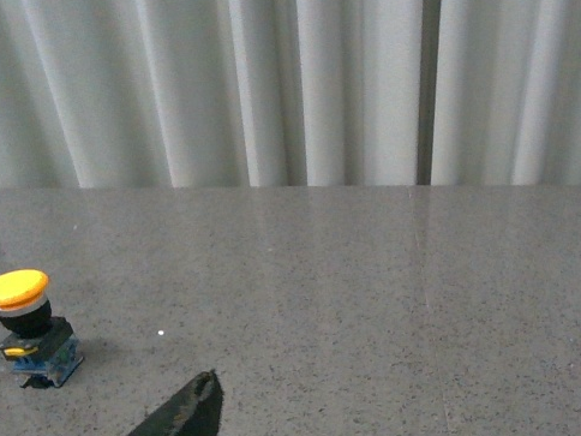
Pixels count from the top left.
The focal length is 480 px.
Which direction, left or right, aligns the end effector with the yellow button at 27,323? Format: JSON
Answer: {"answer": "left"}
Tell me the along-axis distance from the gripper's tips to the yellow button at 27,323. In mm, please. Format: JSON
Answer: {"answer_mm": 174}
